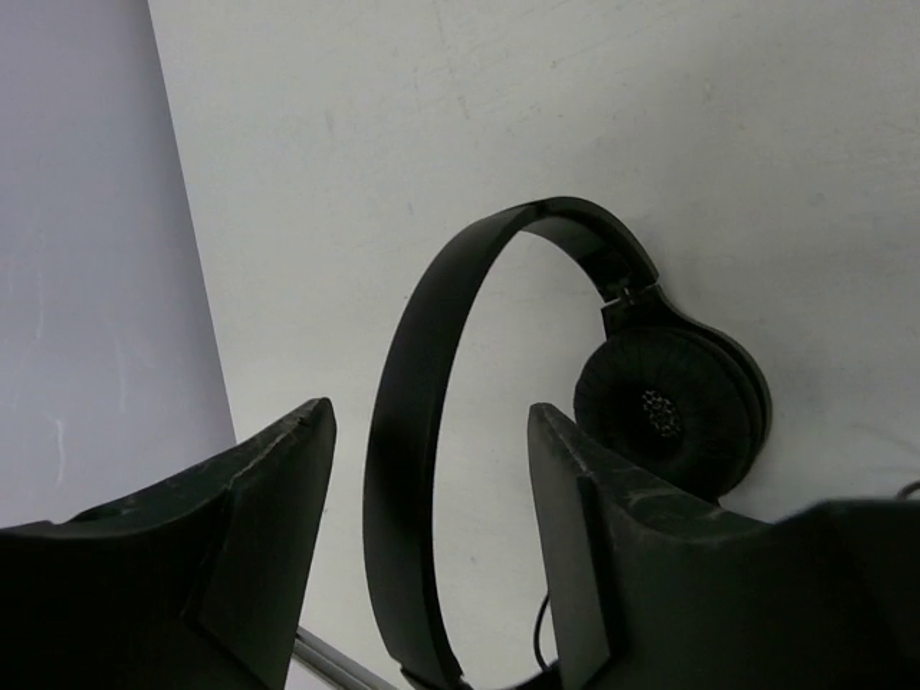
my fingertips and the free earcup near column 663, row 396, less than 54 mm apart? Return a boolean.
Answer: false
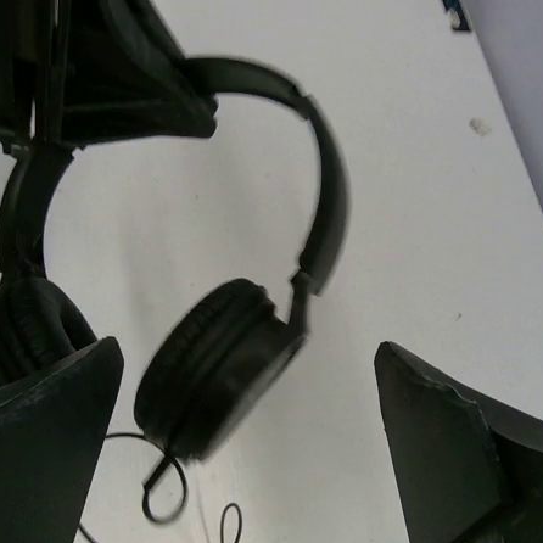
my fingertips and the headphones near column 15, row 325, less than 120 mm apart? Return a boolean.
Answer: true
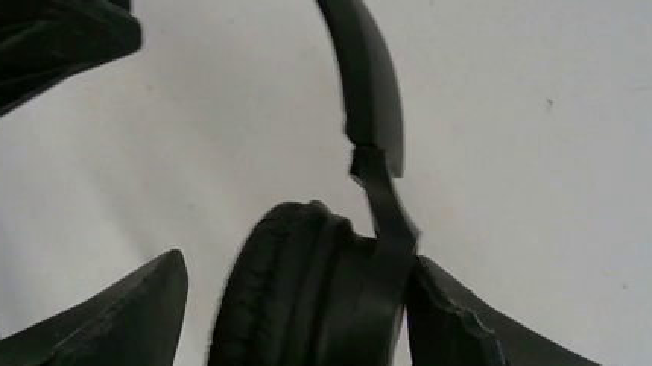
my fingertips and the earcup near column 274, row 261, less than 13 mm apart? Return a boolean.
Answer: false
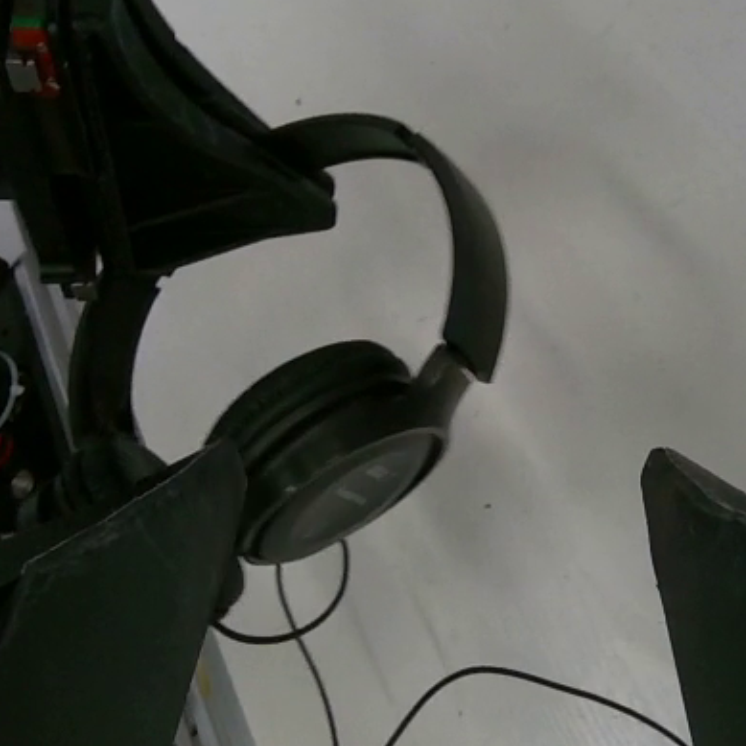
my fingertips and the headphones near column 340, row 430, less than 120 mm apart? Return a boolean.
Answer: true
